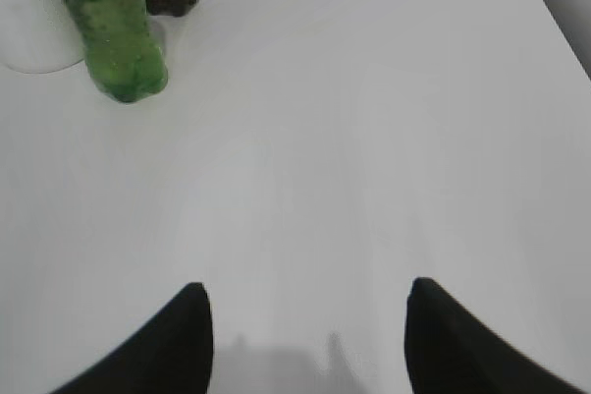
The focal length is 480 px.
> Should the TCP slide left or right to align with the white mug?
left
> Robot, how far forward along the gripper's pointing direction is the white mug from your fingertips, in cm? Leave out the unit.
33.4
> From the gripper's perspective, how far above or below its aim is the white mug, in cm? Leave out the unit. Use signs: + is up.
4.2
